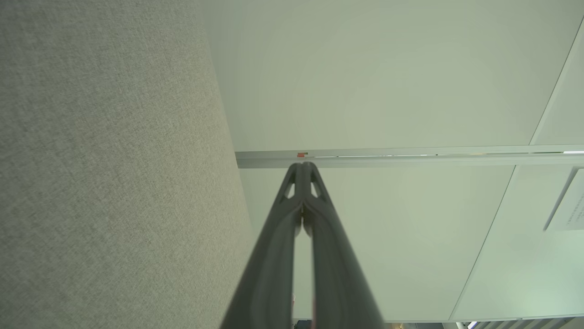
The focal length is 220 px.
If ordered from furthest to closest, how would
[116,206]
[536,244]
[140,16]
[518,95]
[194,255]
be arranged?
[536,244]
[518,95]
[194,255]
[140,16]
[116,206]

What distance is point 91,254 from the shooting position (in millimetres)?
152

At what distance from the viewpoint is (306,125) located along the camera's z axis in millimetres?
724

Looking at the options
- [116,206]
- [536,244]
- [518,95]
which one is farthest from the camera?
[536,244]

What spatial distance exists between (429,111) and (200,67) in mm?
614

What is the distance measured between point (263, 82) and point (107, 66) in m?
0.531

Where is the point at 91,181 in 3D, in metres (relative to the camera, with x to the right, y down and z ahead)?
(-0.141, 0.016, 0.153)

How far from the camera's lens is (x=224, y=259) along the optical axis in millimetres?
369

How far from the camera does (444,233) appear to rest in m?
0.798

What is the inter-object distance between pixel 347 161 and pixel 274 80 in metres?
0.352

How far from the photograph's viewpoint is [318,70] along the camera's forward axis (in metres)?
0.643

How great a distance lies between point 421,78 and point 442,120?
0.464 ft

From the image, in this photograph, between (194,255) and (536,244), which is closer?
(194,255)

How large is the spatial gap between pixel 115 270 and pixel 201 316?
0.173 m

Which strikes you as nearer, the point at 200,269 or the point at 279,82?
the point at 200,269

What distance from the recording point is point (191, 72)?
284 mm

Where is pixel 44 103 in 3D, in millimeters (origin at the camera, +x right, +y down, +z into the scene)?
(-147, -33, 125)

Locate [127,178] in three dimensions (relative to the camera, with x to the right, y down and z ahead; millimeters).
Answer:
(-137, 18, 182)

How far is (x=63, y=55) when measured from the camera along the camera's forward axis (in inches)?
5.31

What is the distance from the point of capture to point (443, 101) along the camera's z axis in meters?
0.614

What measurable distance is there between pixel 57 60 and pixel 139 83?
67 millimetres

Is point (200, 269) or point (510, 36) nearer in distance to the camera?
point (200, 269)

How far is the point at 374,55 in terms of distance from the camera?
608 mm
